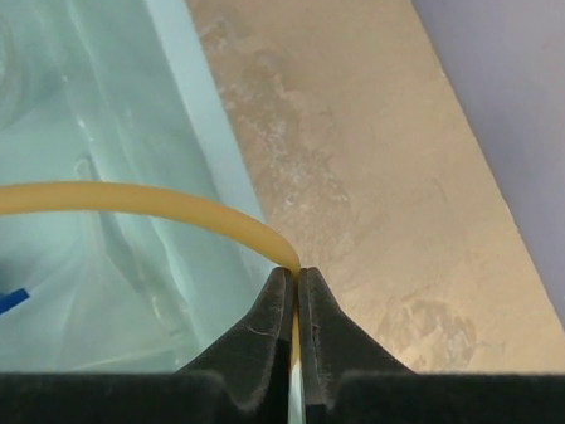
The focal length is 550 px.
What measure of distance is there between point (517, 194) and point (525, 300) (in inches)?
3.09

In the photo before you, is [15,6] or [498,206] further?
[498,206]

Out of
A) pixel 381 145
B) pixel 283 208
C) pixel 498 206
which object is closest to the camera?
pixel 283 208

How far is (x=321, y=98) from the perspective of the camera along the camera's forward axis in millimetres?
335

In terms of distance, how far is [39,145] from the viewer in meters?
0.275

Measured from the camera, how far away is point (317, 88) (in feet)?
1.097

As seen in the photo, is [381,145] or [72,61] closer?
[72,61]

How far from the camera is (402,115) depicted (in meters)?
0.356

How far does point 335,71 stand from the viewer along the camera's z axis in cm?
33.9

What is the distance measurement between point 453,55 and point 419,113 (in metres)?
0.055

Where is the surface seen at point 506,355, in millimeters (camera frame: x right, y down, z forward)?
(163, 105, 390)

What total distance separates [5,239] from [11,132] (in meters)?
0.052

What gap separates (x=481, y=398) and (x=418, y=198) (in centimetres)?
33.9

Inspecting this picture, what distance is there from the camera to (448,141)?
37.0 cm

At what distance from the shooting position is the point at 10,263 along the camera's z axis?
0.270 metres

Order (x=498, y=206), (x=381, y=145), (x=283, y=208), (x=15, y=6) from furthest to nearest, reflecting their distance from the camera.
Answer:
(x=498, y=206), (x=381, y=145), (x=283, y=208), (x=15, y=6)

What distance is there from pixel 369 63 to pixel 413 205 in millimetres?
96

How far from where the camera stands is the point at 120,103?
273 mm

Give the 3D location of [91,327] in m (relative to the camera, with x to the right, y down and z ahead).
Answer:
(-0.098, 0.060, 0.284)

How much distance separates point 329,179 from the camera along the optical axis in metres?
0.338

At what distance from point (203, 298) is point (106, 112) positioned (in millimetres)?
108

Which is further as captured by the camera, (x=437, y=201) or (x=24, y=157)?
(x=437, y=201)

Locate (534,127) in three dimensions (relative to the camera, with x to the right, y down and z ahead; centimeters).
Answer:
(16.6, -5.6, 35.5)
